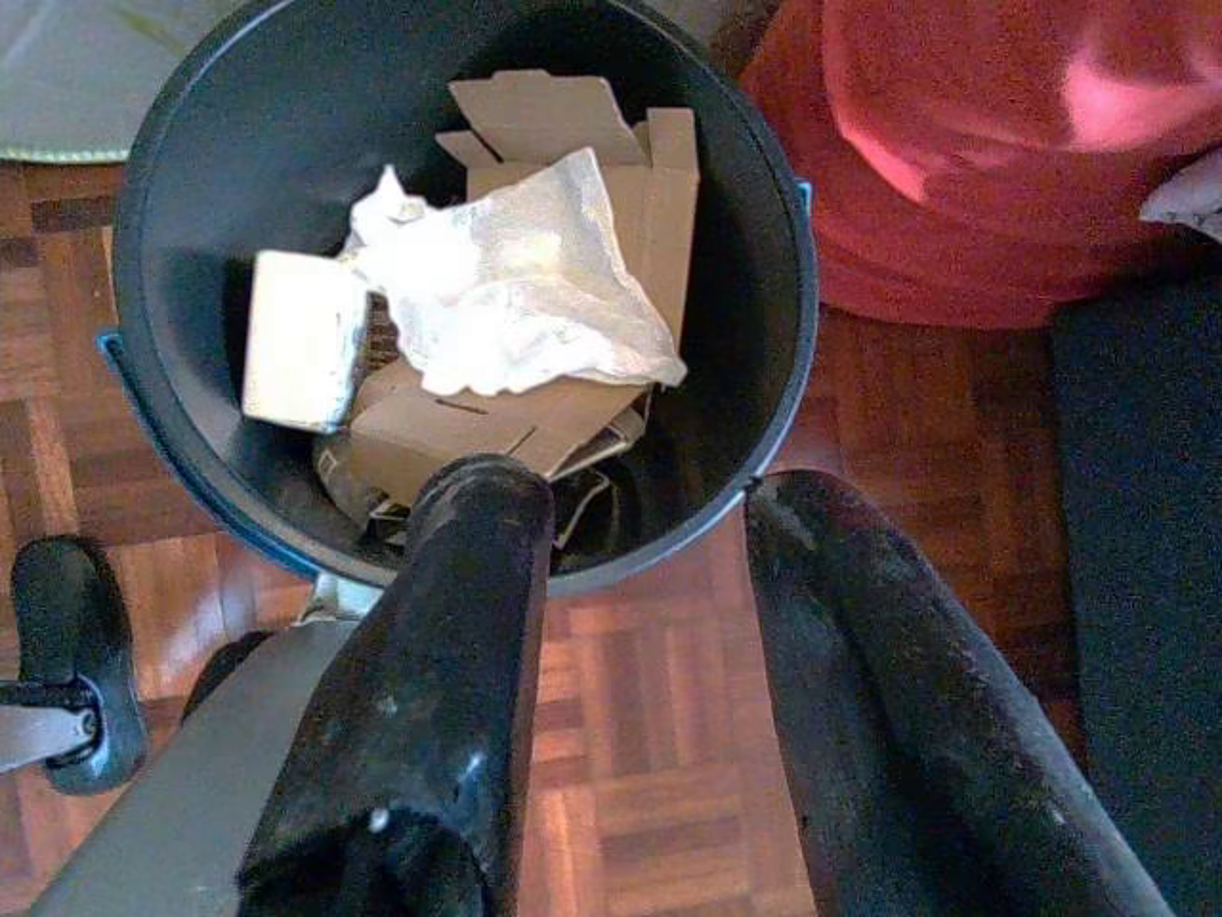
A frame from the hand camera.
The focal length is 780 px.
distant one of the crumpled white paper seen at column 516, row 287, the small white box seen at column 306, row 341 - the crumpled white paper
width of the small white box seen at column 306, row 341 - 6.2 cm
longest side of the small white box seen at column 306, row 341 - 9.1 cm
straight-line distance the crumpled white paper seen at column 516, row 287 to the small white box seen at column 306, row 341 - 12.7 cm
